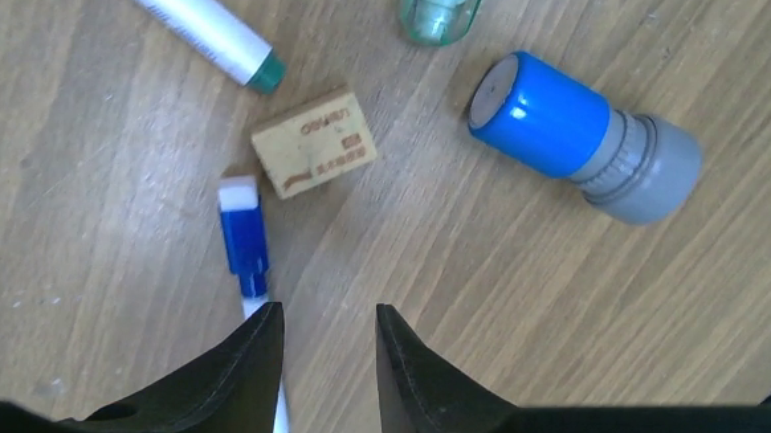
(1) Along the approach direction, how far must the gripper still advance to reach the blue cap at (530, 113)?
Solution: around 3.7 centimetres
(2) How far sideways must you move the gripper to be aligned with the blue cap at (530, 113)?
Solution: 5.5 centimetres to the right
